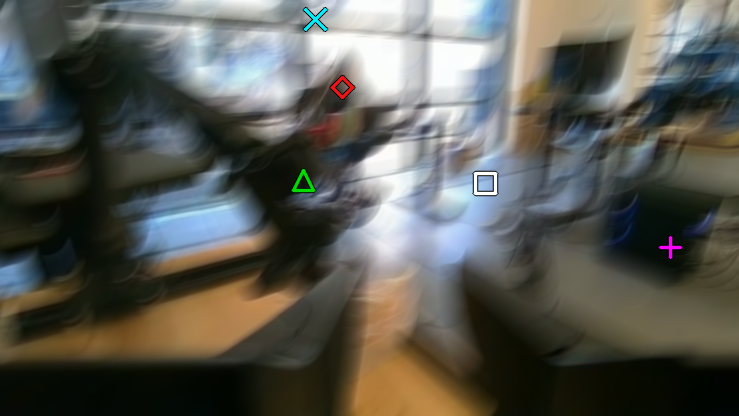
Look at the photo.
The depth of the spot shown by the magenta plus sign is 2.27 m.
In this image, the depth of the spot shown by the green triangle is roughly 0.45 m.
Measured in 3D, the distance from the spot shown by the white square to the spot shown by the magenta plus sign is 2.13 m.
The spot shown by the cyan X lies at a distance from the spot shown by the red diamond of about 1.31 m.
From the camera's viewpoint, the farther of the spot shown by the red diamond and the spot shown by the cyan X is the spot shown by the cyan X.
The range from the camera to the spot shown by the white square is 4.25 m.
